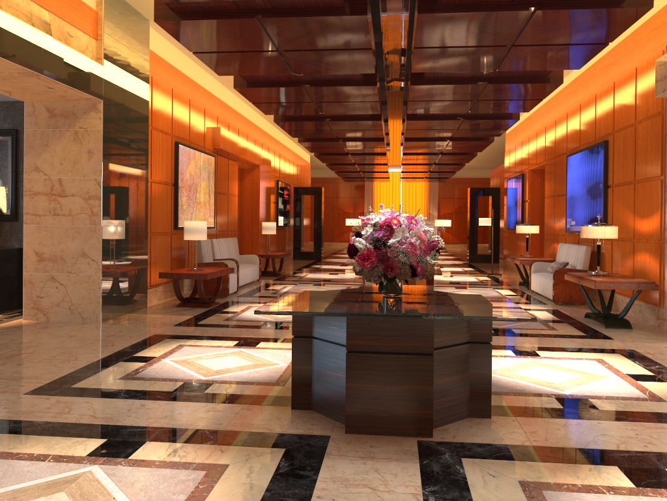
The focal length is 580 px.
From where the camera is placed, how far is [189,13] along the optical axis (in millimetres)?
5807

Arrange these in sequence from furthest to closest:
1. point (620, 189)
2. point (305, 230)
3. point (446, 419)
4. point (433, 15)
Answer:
point (305, 230)
point (620, 189)
point (433, 15)
point (446, 419)

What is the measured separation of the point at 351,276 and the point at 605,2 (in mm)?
9128

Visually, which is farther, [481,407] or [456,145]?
[456,145]

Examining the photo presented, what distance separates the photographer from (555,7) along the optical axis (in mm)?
5429

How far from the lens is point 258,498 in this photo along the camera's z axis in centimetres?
263

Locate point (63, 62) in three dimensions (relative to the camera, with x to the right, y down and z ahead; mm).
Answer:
(-2925, -1779, 6253)

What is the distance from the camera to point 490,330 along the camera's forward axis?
3.74 metres

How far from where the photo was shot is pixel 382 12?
26.1ft

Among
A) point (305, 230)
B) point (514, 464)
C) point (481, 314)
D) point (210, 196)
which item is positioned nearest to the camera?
point (514, 464)

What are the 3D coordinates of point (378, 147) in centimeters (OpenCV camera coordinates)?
(120, -212, 1536)

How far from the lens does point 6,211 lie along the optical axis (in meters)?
8.35

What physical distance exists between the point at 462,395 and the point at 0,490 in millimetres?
2592

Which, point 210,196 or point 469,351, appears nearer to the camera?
point 469,351

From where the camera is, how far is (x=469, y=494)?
8.81ft

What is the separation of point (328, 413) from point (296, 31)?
4.07m

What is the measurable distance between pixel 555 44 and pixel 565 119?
5.08 meters

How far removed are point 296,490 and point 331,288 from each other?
2.00 meters

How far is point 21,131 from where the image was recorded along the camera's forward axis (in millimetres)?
8349

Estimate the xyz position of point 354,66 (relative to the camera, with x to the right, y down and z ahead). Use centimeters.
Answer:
(27, -207, 743)

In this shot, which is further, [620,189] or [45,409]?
[620,189]

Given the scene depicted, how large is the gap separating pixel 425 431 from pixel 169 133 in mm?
7310

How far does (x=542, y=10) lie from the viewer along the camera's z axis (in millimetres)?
5443
